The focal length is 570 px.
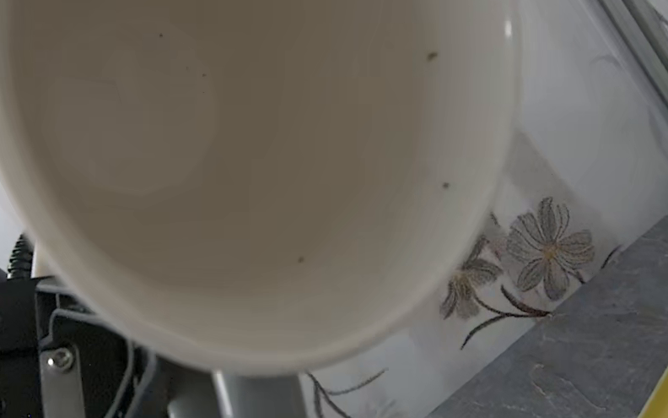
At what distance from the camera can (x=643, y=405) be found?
1.725ft

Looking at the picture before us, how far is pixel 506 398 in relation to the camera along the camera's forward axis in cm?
62.6

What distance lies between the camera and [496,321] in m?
0.73

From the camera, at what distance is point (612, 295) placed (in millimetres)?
652

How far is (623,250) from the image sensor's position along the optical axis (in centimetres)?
69.5

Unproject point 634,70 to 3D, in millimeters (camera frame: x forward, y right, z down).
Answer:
(710, 332, -149)

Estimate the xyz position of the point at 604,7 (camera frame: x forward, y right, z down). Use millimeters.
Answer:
(679, 288, -209)

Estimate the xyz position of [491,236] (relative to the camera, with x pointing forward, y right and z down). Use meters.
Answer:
(0.712, 0.176, 0.028)

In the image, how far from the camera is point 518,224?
0.72 m

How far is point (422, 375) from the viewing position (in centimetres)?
71.8

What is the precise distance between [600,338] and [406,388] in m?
0.21

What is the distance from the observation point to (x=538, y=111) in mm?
700

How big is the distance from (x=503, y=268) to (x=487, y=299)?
0.126 feet

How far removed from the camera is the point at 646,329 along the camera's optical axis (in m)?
0.59
